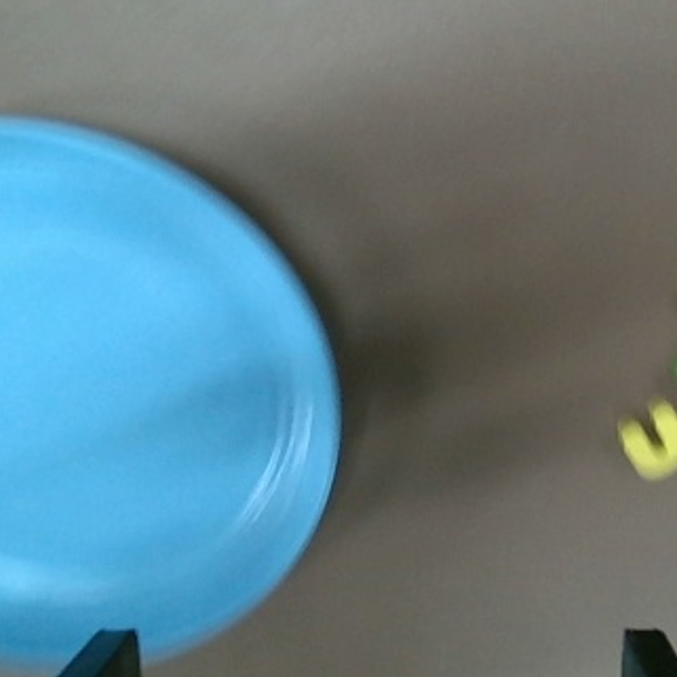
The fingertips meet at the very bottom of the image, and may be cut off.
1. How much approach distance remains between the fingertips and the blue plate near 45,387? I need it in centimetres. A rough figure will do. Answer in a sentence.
To be level with the blue plate near 45,387, the gripper must still advance 12 cm.
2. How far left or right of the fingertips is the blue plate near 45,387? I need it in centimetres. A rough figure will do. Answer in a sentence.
Lining my fingers up with the blue plate near 45,387 takes a sideways move of 12 cm to the left.
